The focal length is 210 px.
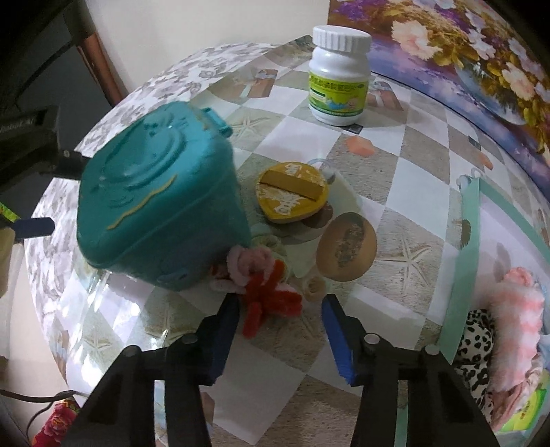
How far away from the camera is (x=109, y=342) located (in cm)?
11.9

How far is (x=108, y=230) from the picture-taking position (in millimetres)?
56

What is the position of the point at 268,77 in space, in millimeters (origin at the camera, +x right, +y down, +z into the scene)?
(-15, -238, 235)

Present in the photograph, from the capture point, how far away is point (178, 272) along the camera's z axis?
3.94 inches

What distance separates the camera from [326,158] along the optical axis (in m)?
0.17

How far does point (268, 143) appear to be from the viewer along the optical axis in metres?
0.18

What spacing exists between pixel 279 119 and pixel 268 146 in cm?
4.4

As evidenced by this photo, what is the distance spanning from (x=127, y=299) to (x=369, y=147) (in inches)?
9.81

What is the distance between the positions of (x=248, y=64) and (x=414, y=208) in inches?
11.66

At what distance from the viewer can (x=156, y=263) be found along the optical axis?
0.08 meters

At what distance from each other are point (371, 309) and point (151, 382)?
0.13 meters

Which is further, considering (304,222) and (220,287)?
(304,222)

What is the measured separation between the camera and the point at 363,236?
0.457ft

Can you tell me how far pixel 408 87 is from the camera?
0.23 metres

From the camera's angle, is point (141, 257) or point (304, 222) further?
point (304, 222)

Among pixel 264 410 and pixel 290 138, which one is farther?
pixel 290 138

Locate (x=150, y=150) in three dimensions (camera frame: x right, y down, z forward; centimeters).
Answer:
(-5.0, -3.6, 6.6)

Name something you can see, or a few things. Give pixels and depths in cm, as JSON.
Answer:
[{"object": "teal container", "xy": [158, 210], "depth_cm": 6.1}, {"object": "patterned tablecloth", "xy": [395, 193], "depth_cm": 15.1}]
